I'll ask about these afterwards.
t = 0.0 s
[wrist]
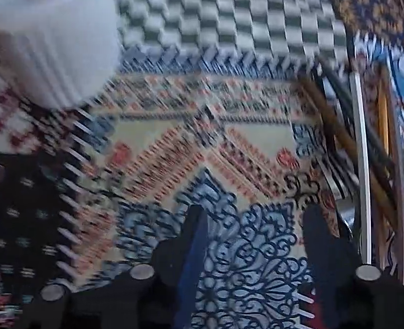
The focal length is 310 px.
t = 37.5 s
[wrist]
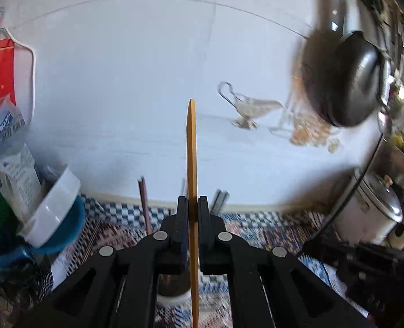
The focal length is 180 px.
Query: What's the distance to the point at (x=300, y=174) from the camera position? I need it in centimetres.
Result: Its depth is about 41.4 cm.
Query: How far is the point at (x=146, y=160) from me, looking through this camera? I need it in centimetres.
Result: Roughly 34.0 cm from the viewpoint.
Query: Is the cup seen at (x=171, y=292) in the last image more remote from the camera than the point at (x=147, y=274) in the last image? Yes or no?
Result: yes
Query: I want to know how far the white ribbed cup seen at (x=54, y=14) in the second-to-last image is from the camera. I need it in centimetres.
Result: I'd say 12.0 cm.
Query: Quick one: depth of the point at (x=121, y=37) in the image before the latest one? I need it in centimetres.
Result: Approximately 22.0 cm.
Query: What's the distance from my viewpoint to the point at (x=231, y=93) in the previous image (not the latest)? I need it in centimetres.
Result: 21.1 cm from the camera.
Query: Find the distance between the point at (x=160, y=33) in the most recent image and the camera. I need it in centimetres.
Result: Looks like 21.0 cm.
